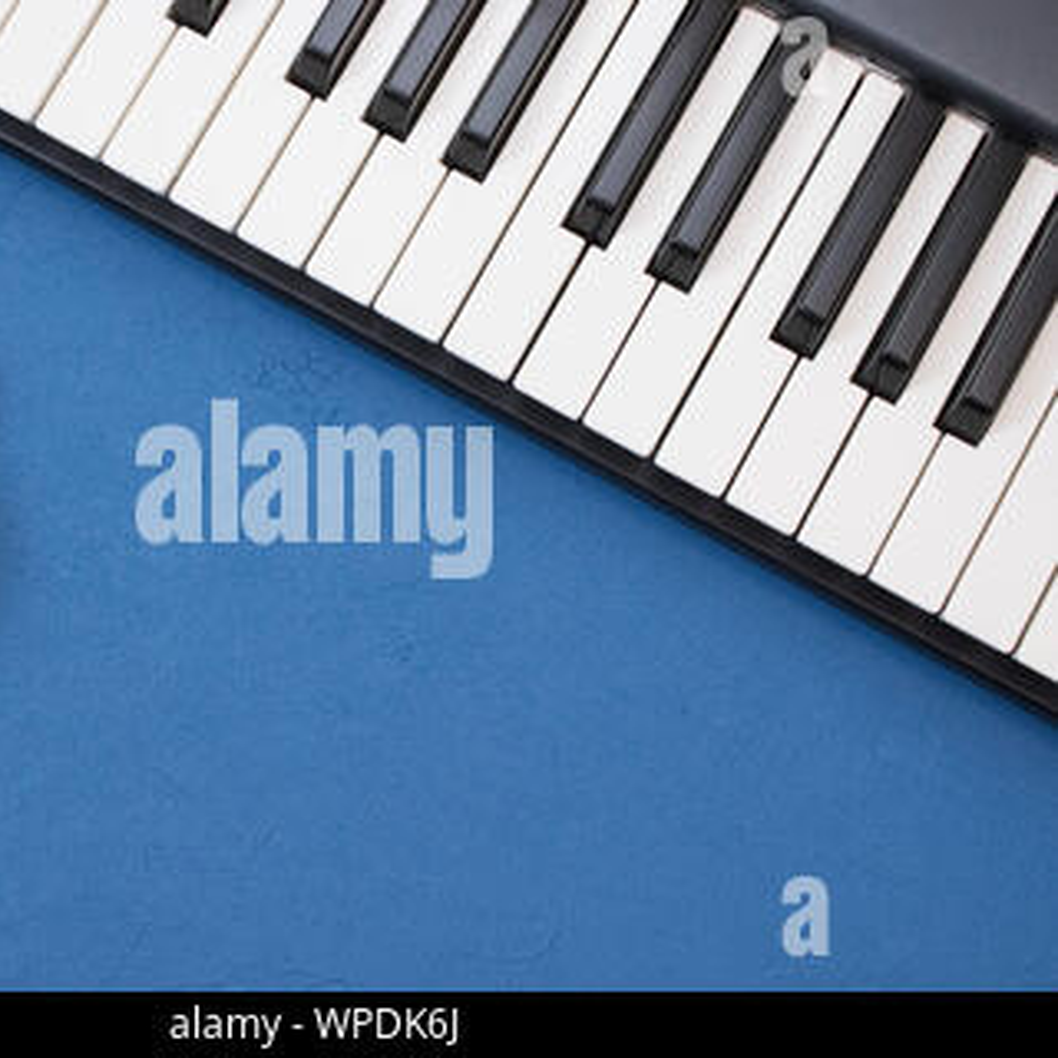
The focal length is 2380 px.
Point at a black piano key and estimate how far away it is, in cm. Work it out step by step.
Position in the image: (940, 269)
Endpoints: (874, 395), (1010, 143)
Size in pixels = sqrt((1010 - 874)**2 + (395 - 143)**2) = 286 px
Physical size ~ 8.4 cm
Depth = focal length * physical size / size in pixels = 2380 * 8.4 / 286 = 69.9 cm
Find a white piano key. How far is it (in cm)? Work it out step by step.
Position in the image: (848, 342)
Endpoints: (758, 517), (967, 120)
Size in pixels = sqrt((967 - 758)**2 + (517 - 120)**2) = 449 px
Physical size ~ 13.3 cm
Depth = focal length * physical size / size in pixels = 2380 * 13.3 / 449 = 70.5 cm
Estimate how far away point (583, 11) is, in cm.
70.7
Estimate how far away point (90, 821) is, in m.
0.744
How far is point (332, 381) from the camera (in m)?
0.757
